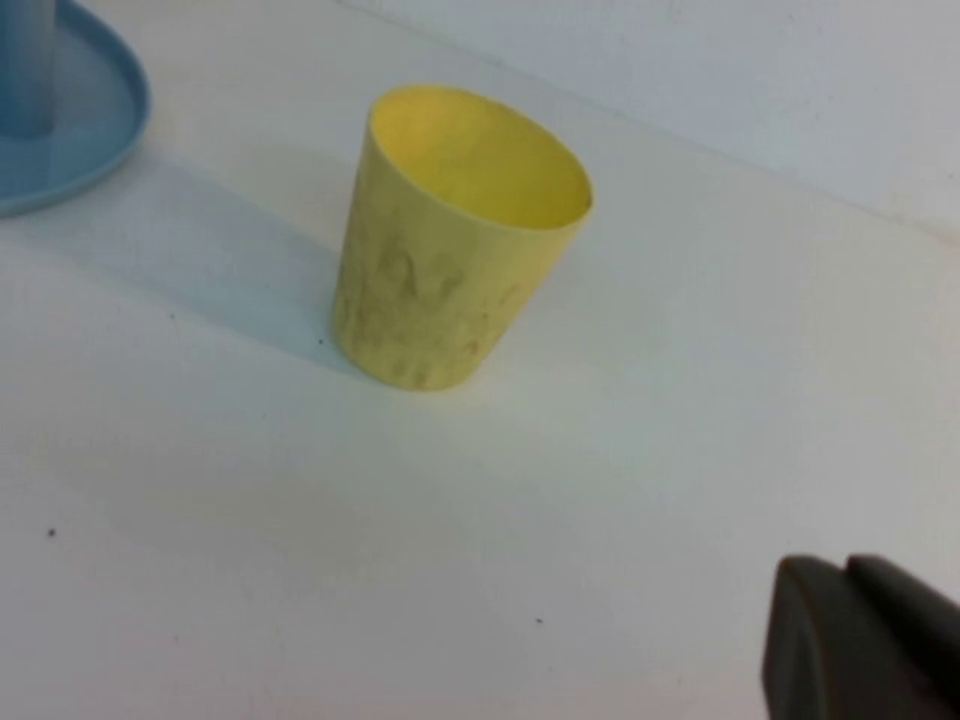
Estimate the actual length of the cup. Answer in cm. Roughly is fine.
10

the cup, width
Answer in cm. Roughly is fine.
7

